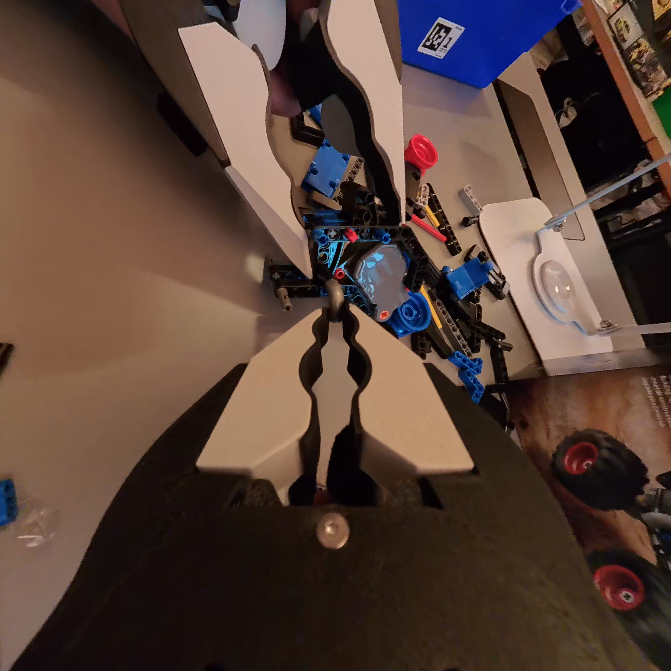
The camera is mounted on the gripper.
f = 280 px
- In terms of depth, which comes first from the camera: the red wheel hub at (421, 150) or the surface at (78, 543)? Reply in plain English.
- In the depth comparison of the red wheel hub at (421, 150) and the surface at (78, 543), the closer one is the surface at (78, 543).
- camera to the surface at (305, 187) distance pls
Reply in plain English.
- The estimated depth of the surface at (305, 187) from the camera is 20.2 centimeters.
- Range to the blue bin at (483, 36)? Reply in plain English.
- The estimated depth of the blue bin at (483, 36) from the camera is 29.7 centimeters.
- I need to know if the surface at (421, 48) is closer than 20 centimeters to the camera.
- no
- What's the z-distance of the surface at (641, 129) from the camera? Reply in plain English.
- The depth at the surface at (641, 129) is 113.1 centimeters.
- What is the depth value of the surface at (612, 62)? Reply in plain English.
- The depth of the surface at (612, 62) is 116.7 centimeters.
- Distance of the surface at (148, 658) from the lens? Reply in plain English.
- The estimated depth of the surface at (148, 658) from the camera is 3.7 centimeters.
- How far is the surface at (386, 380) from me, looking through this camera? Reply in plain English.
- Relative to the camera, the surface at (386, 380) sits at a depth of 8.8 centimeters.
